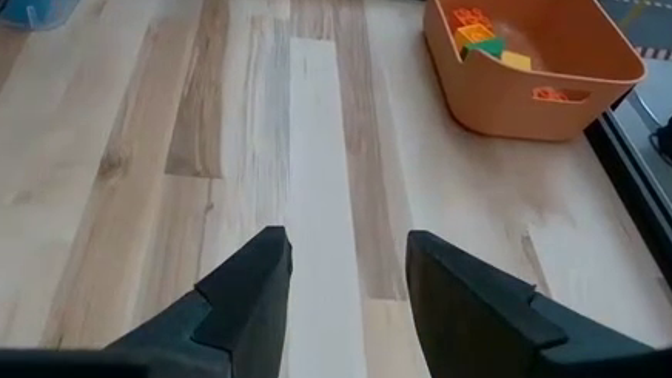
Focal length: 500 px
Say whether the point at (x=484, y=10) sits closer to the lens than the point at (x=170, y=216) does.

No.

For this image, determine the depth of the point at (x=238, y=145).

About 36.8cm.

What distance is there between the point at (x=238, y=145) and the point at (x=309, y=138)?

About 5.6cm.

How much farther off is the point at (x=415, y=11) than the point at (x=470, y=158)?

About 13.5cm.

